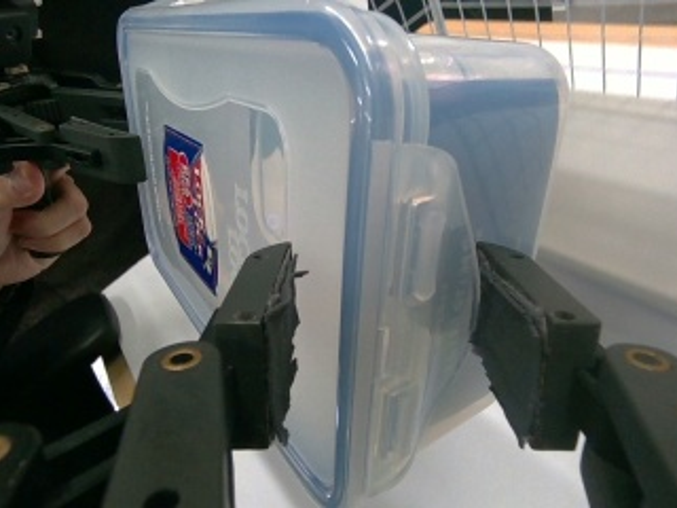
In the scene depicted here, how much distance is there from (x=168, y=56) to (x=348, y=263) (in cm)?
14.6

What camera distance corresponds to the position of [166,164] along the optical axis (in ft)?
0.712

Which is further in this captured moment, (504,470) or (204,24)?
(504,470)

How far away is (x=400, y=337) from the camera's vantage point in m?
0.096

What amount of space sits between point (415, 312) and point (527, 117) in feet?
0.168

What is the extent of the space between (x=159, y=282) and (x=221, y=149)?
0.336 m

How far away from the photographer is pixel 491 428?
242 millimetres

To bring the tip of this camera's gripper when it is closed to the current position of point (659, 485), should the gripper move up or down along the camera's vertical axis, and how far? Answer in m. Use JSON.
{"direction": "down", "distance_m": 0.018}

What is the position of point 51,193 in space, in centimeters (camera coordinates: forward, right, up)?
(27.9, -17.3, 3.7)

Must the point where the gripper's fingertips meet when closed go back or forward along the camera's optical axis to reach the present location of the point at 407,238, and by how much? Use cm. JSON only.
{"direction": "back", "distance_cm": 2.4}

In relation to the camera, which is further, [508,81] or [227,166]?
[227,166]

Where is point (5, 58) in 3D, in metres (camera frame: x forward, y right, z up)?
(0.246, -0.178, 0.105)

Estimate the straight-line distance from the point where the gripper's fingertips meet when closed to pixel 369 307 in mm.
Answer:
22

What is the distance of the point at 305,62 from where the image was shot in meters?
0.093

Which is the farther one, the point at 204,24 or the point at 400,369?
the point at 204,24

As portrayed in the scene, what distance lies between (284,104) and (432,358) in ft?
0.224

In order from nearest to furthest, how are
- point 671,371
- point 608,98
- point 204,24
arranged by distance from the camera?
point 671,371 → point 204,24 → point 608,98

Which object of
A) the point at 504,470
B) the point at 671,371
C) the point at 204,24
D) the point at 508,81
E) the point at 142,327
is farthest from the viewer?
the point at 142,327

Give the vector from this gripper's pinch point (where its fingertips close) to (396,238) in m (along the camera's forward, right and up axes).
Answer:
(-0.025, 0.001, 0.009)

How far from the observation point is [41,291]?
44.10 inches

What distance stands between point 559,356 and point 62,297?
1.317 meters

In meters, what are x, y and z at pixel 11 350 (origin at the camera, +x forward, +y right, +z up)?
(0.457, -0.324, -0.096)

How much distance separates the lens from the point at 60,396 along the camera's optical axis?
1.431ft

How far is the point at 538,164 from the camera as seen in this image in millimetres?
116

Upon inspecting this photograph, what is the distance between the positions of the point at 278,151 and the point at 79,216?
0.755 feet

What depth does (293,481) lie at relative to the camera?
272mm

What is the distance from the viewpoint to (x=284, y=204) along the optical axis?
0.122 metres
